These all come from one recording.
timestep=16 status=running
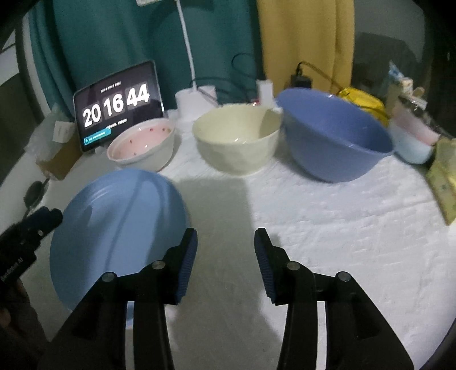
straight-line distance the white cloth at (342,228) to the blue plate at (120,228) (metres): 0.263
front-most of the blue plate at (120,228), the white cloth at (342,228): white cloth
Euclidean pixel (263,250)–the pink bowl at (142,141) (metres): 0.294
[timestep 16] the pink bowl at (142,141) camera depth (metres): 0.295
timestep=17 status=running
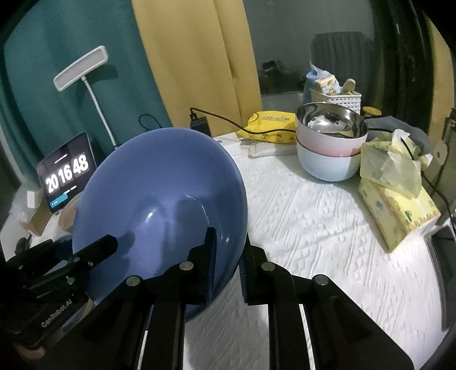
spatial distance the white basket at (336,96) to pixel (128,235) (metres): 0.413
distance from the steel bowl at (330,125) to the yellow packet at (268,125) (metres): 0.133
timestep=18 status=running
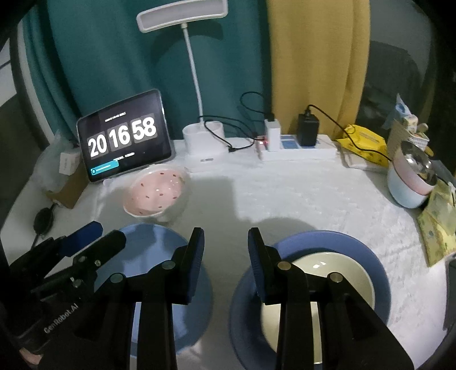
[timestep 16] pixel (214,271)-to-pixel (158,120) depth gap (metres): 0.133
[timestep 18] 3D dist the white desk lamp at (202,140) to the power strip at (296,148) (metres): 0.206
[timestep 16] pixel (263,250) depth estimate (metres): 0.091
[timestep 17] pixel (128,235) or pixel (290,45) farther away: pixel (290,45)
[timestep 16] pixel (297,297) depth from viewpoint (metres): 0.054
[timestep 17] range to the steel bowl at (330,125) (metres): 0.238
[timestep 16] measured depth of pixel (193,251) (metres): 0.102
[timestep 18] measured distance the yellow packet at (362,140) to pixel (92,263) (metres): 0.486
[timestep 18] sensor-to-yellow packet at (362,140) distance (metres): 0.300
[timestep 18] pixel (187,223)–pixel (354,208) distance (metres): 0.301
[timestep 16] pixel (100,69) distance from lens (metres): 0.319
